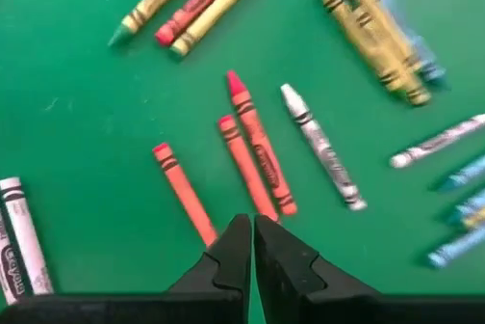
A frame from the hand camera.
On the screen, which way vertically is the red-orange crayon at pixel (242, 97) from the red crayon at pixel (173, 25)? Up or down?
[A] up [B] down
B
Is the end effector positioned to the right of the red crayon at pixel (173, 25)?
[A] No [B] Yes
B
If the gripper were moved 5 cm forward, would its fingertips stop short of the red crayon at pixel (173, 25)?
[A] No [B] Yes
B
